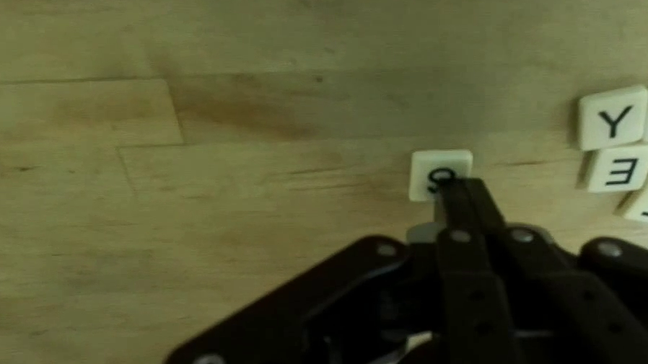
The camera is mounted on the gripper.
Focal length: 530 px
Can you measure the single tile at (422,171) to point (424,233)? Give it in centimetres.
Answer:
~3cm
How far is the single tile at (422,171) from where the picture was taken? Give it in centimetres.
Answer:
~17cm
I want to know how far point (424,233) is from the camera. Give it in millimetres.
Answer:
~149mm
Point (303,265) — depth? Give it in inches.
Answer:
~8in
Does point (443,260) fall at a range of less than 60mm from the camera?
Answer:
no
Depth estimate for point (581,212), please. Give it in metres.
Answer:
~0.18m
